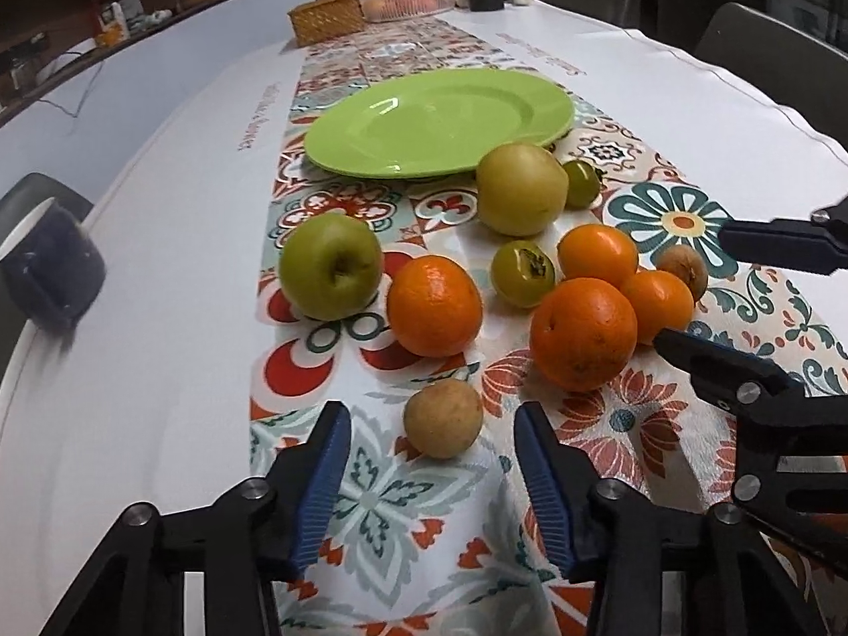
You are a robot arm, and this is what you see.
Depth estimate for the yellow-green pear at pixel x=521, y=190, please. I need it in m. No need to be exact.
0.19 m
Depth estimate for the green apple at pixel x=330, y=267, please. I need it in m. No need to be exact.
0.17 m
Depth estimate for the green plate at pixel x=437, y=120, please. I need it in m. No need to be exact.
0.32 m
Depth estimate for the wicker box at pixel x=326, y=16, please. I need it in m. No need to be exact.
0.73 m
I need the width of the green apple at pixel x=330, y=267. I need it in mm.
47 mm
